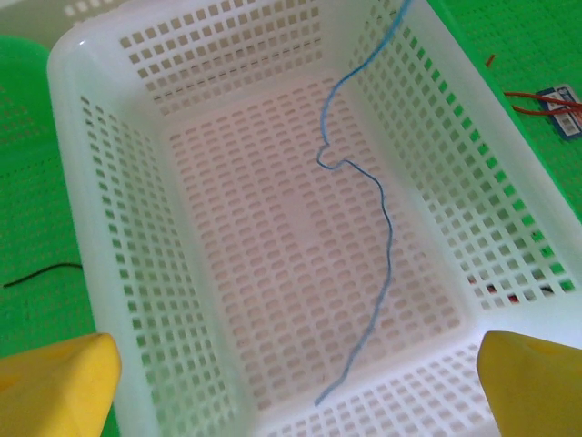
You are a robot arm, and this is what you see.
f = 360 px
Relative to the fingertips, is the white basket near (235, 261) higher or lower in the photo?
higher
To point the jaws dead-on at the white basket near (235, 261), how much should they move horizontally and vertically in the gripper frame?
left: 5.0cm / down: 9.2cm
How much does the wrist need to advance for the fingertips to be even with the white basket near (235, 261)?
approximately 18.6cm
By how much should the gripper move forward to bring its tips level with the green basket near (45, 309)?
approximately 16.5cm
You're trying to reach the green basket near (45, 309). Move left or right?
left
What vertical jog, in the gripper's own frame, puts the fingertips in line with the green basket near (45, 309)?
down: 12.7cm
